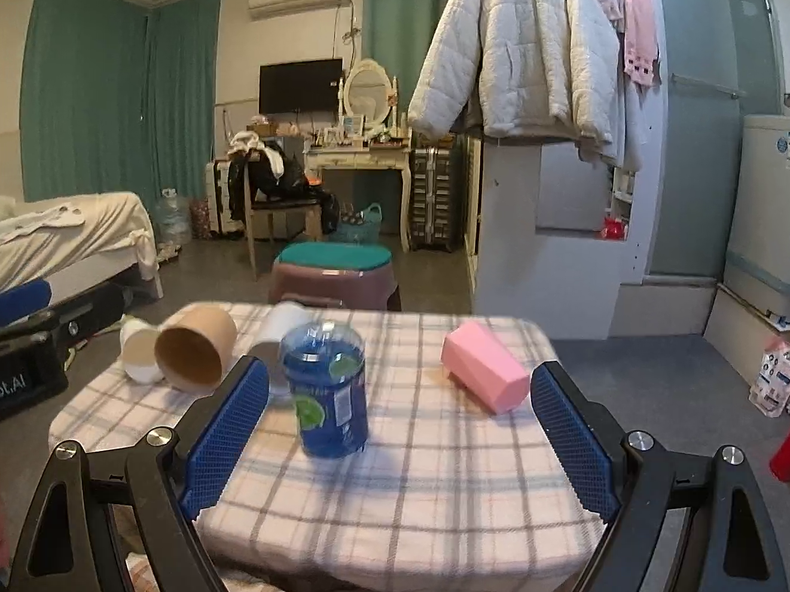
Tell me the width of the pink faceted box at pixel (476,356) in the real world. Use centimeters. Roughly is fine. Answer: About 6 centimeters, judging by the image.
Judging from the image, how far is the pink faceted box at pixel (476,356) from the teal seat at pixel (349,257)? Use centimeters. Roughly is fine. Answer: About 66 centimeters.
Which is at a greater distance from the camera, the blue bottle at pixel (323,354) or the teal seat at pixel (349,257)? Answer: The teal seat is further.
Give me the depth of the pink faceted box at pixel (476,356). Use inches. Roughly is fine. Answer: About 14 inches from the camera.
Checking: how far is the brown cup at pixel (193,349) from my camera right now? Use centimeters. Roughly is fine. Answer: The camera is 42 centimeters from the brown cup at pixel (193,349).
